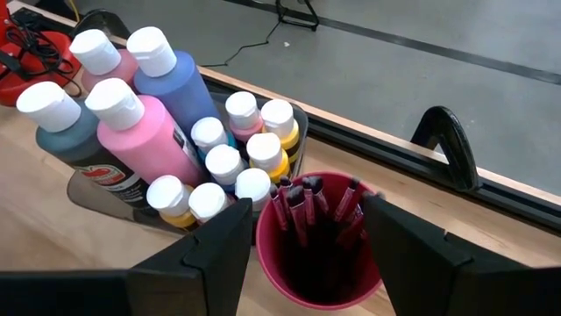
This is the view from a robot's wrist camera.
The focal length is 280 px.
Suppose the white cap at <46, 104> stays put and the red cup is blown away from it. Would the red cup drift to the right in the photo?

Yes

To slide the red cup horizontally in the image until it touches the white cap at <46, 104>, which way does the red cup move, left or right?

Left

